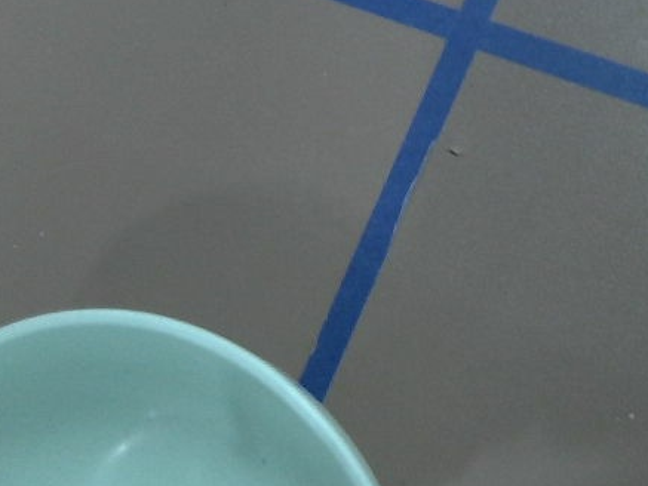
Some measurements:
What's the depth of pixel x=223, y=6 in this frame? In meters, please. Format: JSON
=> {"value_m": 0.241}
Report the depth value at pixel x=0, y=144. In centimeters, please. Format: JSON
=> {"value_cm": 25.8}
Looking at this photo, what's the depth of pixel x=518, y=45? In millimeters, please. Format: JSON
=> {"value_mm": 214}
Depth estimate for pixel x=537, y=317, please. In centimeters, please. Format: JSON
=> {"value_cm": 20.7}
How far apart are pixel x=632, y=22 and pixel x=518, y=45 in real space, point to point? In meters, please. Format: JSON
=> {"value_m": 0.035}
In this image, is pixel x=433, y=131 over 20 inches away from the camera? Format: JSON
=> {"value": false}
